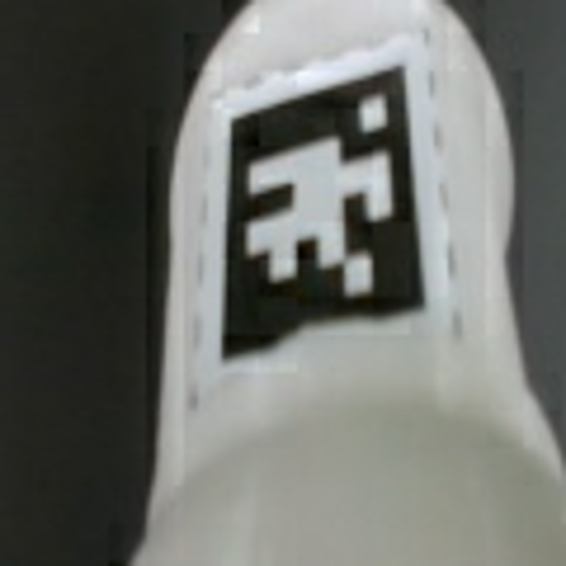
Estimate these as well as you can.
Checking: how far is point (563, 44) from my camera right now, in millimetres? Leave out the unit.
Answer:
191
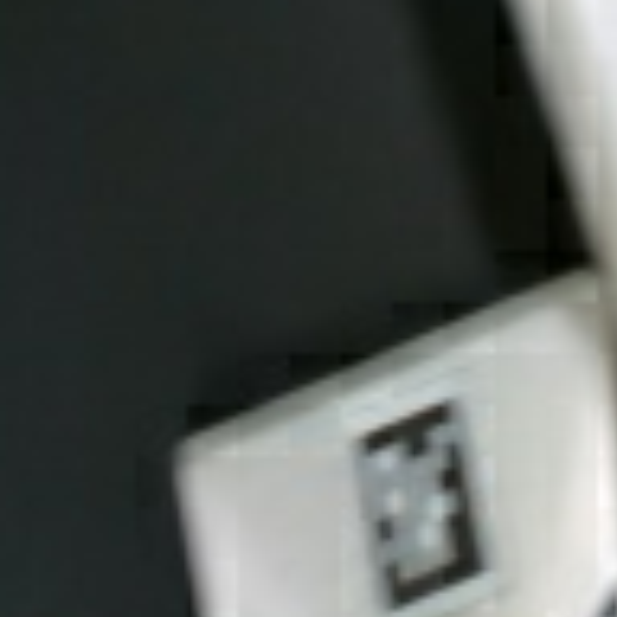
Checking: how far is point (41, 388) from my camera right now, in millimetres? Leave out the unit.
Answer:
193
